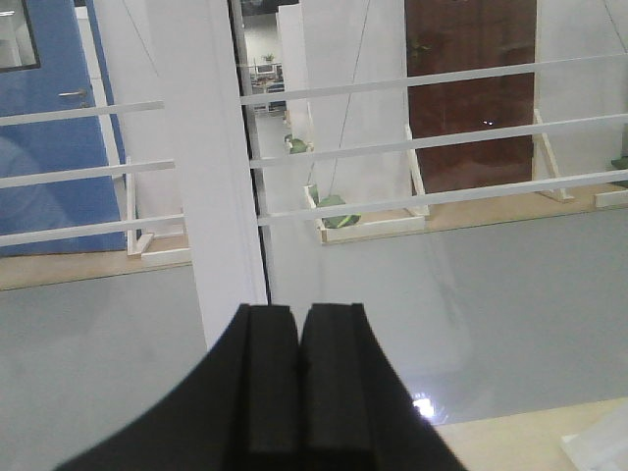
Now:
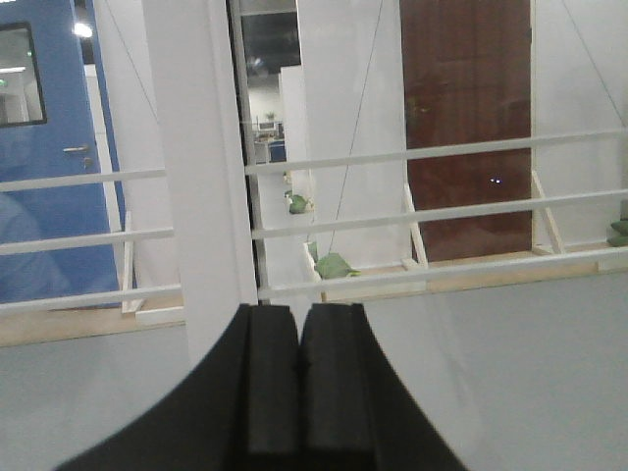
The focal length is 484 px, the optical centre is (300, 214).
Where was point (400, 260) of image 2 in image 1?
[400, 202]
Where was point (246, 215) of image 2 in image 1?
[246, 156]
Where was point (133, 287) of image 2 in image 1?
[137, 227]
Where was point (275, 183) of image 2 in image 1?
[274, 128]
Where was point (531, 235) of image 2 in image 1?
[530, 172]
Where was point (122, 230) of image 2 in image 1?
[123, 174]
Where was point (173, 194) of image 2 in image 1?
[172, 136]
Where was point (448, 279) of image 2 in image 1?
[447, 217]
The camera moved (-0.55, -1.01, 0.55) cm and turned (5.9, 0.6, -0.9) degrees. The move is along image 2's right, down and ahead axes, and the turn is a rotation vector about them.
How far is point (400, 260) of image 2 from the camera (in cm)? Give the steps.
In image 1: (400, 202)
Lens distortion: small
Corrected for the turn = (400, 202) rotated by (-5.9, -0.6, 0.9) degrees = (395, 253)
Parallax in y = 253 − 260 = -7 px, too small to triangulate
Estimated depth ≈ 51.7 cm
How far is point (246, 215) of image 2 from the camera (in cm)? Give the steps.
In image 1: (246, 156)
Lens distortion: small
Corrected for the turn = (246, 156) rotated by (-5.9, -0.6, 0.9) degrees = (242, 205)
Parallax in y = 205 − 215 = -10 px
Pixels from centre = 205 − 214 = -9 px
Depth = (focal length × move down − pixels from centre × move ahead) / parallax = (484 × (-1.01) − (-9) × 0.55) / (-10) = (-488.84 − (-4.95)) / (-10) = -483.89 / (-10) = 48.4 cm
